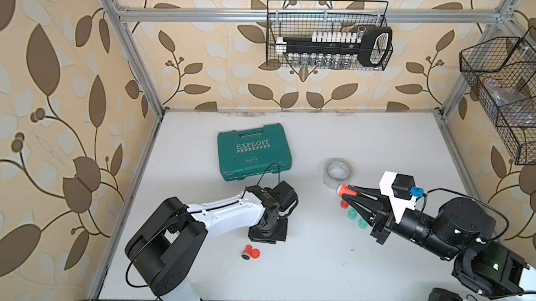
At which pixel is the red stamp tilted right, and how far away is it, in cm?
(246, 256), 84.9 cm
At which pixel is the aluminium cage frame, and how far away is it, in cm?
(510, 16), 89.6 cm
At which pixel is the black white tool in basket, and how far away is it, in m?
(372, 47), 0.853 m
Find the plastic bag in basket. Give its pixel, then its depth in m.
(515, 108), 0.715 m
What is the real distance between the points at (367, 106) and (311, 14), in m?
0.490
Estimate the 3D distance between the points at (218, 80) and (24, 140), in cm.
64.4
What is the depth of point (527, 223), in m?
0.855
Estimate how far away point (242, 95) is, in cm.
121.0
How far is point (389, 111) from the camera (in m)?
1.252
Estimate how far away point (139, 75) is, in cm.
110.9
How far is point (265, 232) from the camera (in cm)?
75.6
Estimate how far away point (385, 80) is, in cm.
114.3
